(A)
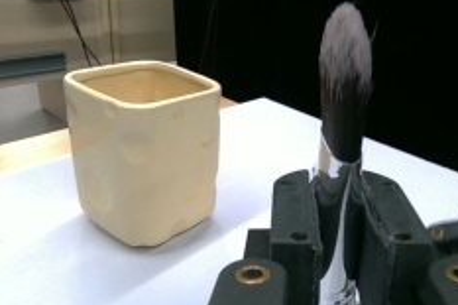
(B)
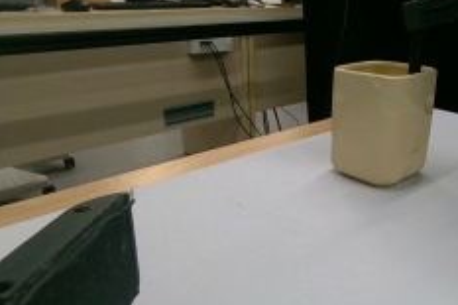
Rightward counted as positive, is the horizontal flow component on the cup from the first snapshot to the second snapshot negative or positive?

Positive.

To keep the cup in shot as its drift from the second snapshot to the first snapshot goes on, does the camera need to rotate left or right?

Left.

